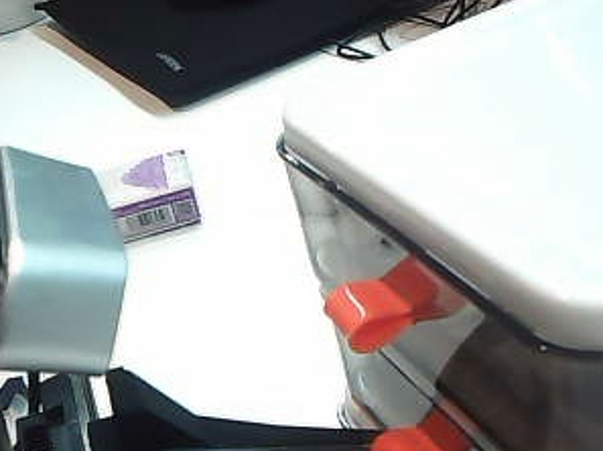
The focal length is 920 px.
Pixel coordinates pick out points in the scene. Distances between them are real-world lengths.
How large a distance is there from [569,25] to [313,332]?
0.204 meters

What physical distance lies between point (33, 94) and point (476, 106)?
2.018ft

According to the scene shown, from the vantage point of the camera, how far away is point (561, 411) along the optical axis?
0.179m

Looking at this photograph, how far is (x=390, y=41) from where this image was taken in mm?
710

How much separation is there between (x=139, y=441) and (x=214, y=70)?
0.488m

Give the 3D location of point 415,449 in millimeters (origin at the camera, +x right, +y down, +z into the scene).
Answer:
(30, 59, 241)

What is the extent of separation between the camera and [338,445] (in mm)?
243

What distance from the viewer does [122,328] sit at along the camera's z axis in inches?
18.00

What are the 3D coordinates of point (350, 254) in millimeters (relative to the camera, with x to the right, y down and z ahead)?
(13, 8, 240)

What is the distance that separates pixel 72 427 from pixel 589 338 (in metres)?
0.121

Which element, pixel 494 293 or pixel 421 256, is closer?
pixel 494 293

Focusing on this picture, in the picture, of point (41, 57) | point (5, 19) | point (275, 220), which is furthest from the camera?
point (5, 19)

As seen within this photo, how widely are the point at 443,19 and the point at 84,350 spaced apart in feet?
1.985

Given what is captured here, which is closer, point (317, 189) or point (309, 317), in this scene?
point (317, 189)

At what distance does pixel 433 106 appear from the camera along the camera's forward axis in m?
0.235

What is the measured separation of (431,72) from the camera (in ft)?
0.831

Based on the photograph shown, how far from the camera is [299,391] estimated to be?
1.283 ft

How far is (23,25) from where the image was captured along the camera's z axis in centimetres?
97.3

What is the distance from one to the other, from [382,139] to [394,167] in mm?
16

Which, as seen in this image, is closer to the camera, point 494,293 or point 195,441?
point 494,293

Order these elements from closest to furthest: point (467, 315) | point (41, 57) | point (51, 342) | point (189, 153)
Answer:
point (51, 342) → point (467, 315) → point (189, 153) → point (41, 57)

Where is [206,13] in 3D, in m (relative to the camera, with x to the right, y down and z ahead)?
(-0.082, -0.180, 0.793)

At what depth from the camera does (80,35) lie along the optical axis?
0.820m
